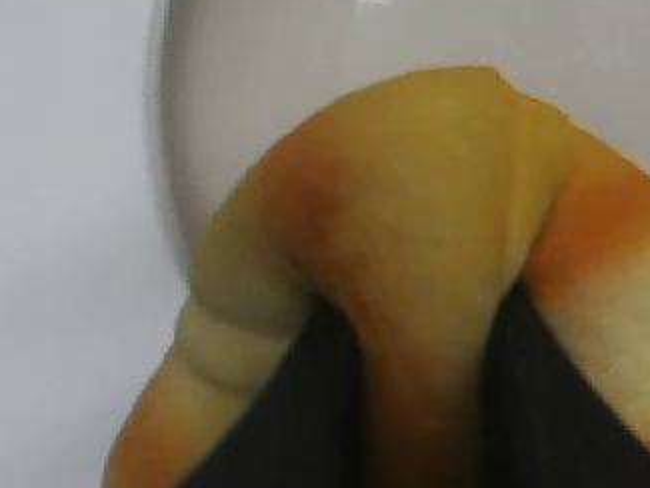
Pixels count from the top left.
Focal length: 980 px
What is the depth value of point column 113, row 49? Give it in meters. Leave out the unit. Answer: 0.252
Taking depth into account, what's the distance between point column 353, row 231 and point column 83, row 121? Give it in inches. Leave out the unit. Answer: 6.5
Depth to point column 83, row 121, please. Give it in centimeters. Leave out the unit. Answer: 25.5
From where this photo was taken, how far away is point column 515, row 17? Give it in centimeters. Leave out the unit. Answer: 24.3
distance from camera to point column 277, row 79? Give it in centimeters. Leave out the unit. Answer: 24.9
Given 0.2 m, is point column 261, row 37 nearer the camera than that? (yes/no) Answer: No.
